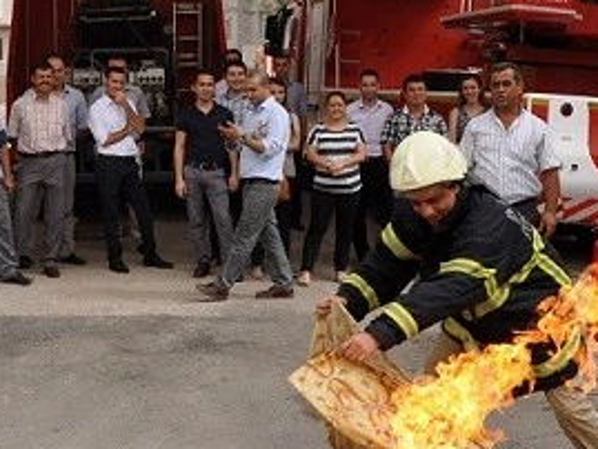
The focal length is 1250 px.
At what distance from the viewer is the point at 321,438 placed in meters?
5.68

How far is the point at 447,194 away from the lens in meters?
4.16

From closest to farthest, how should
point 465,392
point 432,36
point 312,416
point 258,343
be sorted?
1. point 465,392
2. point 312,416
3. point 258,343
4. point 432,36

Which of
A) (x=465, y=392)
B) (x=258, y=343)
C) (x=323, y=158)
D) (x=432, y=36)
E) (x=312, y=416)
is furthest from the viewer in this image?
(x=432, y=36)

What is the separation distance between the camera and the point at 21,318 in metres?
8.08

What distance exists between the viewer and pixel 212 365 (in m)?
6.96

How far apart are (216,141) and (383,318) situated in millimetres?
5431

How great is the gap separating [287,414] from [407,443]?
2.13 meters

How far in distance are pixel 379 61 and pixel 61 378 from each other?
7150 millimetres

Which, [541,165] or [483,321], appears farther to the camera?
[541,165]

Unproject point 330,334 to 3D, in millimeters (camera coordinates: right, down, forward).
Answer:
(102, 367, 4183)

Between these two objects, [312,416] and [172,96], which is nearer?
[312,416]

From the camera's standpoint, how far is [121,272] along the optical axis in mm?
10012

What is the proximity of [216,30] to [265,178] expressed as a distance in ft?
17.7

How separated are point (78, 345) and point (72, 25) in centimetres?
702

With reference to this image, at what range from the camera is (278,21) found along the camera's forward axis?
15.1 meters

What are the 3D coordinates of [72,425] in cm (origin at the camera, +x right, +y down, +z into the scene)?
(-106, 94, 574)

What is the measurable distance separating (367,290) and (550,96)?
17.9 ft

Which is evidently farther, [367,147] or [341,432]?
[367,147]

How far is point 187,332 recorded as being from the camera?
306 inches

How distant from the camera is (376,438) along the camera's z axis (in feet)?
12.9

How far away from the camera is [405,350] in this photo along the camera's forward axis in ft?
24.3

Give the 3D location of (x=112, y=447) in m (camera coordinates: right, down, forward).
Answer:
(-0.82, 0.99, 5.44)
